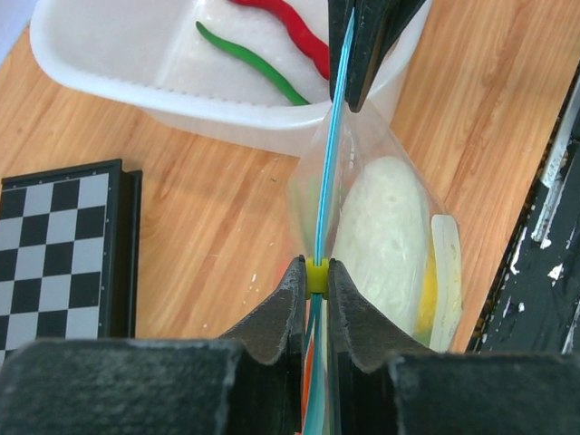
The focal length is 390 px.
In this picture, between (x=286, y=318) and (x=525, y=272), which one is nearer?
(x=286, y=318)

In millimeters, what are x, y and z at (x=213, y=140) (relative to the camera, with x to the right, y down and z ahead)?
(-87, -89, 461)

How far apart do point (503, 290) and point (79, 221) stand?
43.3cm

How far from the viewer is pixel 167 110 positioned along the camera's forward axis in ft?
0.987

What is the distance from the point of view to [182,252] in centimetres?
43.6

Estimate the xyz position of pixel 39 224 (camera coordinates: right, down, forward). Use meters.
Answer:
(-0.274, 0.008, 0.450)

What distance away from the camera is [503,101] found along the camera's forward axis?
0.379 meters

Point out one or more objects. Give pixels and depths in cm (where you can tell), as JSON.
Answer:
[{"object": "small yellow slider", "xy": [317, 278], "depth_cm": 11.9}, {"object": "white basket", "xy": [104, 68]}, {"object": "green pepper", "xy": [249, 62], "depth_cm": 45.9}, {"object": "large white radish", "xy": [381, 231], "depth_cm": 18.4}, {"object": "red pepper", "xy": [289, 25], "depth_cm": 44.9}]

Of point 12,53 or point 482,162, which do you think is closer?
point 482,162

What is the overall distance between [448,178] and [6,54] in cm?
64.2

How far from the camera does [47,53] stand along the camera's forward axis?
351 millimetres

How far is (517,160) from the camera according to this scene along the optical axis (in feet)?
1.184

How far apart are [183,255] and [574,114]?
0.422 meters

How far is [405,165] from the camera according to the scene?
7.47 inches

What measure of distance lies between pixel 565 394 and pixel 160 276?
1.441ft

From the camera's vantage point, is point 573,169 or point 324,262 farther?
point 573,169

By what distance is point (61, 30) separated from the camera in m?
0.376

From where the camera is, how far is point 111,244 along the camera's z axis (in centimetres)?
41.9
